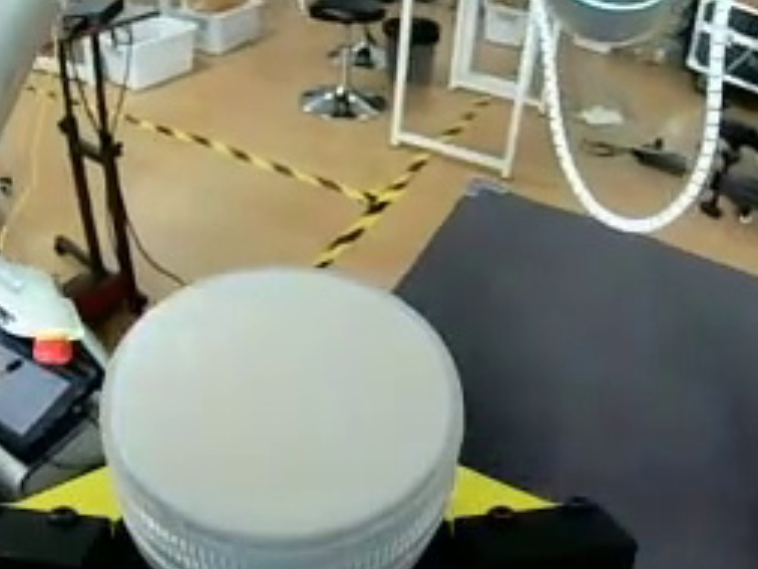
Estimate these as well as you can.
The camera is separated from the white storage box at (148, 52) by 264.0 cm.
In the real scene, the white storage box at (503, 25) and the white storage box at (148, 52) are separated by 181.2 cm, point to point.
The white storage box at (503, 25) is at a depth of 312.5 cm.
